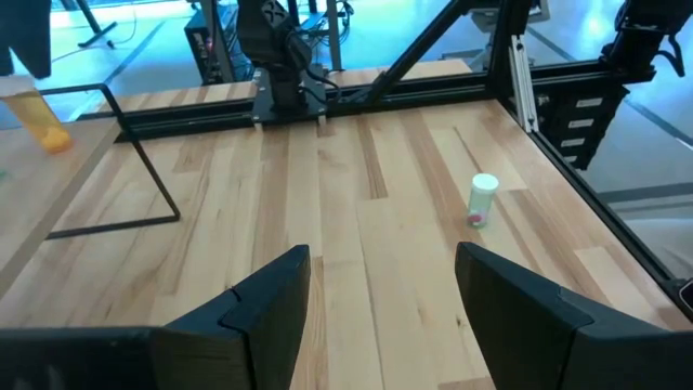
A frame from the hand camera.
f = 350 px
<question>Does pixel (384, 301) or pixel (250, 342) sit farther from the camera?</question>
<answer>pixel (384, 301)</answer>
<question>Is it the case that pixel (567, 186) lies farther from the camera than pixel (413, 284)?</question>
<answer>yes</answer>
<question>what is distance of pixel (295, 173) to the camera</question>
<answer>50.1 cm</answer>
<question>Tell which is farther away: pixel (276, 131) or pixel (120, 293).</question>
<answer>pixel (276, 131)</answer>
